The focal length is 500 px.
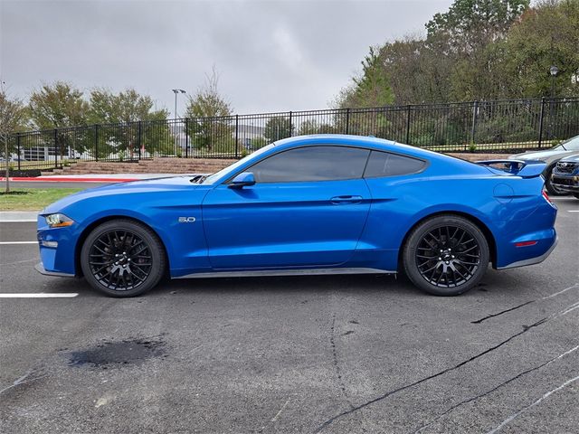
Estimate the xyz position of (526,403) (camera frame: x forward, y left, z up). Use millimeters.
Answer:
(2703, -1293, -1017)

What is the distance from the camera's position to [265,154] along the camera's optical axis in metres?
4.70

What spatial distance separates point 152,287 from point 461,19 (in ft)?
176

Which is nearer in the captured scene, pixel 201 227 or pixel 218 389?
pixel 218 389

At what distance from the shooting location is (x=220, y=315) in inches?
166

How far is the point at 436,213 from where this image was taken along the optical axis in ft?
15.1

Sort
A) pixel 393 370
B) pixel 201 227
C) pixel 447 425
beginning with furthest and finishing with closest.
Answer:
pixel 201 227, pixel 393 370, pixel 447 425

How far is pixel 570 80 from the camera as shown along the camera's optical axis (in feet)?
108

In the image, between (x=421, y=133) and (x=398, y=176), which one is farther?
(x=421, y=133)

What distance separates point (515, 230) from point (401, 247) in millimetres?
1067

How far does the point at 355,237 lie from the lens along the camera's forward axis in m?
4.57

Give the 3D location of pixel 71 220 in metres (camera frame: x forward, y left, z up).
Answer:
(4.56, 2.01, -0.03)

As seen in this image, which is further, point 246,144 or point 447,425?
point 246,144

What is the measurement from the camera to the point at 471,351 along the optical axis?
3.39 m

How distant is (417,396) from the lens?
2.79 m

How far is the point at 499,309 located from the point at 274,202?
7.12 ft

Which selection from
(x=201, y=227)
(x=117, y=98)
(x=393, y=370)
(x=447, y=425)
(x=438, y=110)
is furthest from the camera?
(x=117, y=98)

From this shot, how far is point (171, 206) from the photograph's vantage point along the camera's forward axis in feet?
14.9

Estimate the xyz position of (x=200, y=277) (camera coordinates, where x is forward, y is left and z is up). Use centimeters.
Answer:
(471, 85, -57)

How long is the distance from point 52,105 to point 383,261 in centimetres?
3820

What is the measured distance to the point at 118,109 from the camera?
3838cm

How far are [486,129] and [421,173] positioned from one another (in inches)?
691

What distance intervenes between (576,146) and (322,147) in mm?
10218
